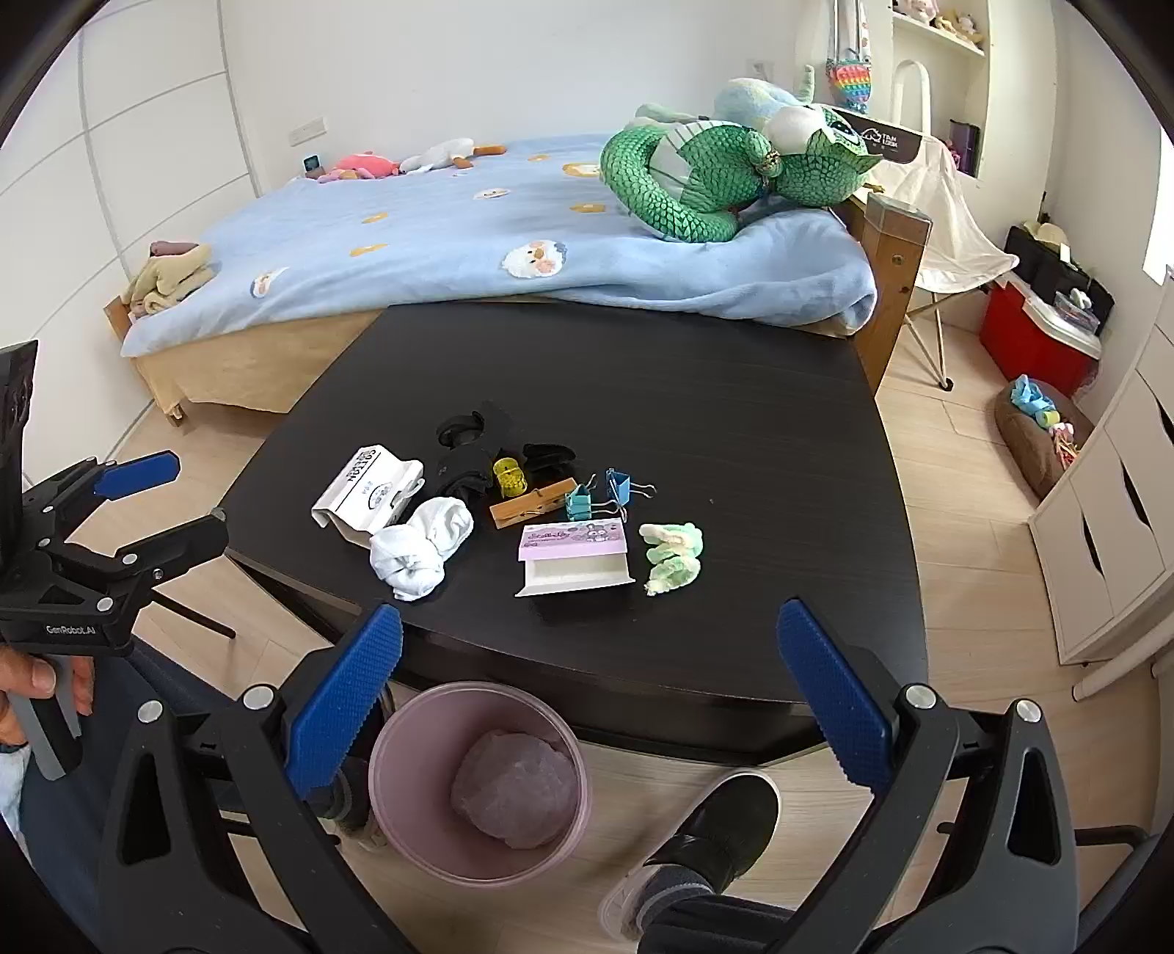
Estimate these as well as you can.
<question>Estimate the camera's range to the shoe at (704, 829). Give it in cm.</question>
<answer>39.1 centimetres</answer>
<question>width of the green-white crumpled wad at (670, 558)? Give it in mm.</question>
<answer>32 millimetres</answer>
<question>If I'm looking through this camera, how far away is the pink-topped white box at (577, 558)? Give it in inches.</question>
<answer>10.3 inches</answer>
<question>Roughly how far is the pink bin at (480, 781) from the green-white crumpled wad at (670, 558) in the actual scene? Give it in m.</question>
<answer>0.439 metres</answer>
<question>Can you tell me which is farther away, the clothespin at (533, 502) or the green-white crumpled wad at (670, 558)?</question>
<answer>The clothespin</answer>
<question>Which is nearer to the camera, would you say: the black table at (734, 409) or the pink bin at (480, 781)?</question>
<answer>The black table</answer>
